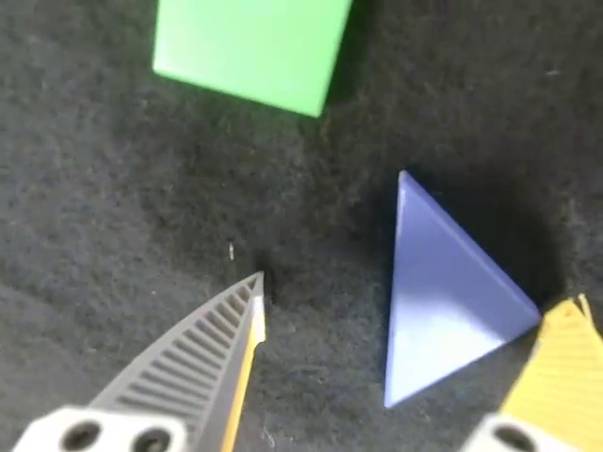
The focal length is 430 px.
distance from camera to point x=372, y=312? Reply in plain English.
It's roughly 11.4 centimetres from the lens.
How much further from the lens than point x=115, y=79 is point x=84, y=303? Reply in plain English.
That's about 2.7 centimetres.
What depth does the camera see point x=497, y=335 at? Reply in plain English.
It's about 11.1 centimetres away.
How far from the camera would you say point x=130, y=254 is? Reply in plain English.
Somewhere near 11.6 centimetres.
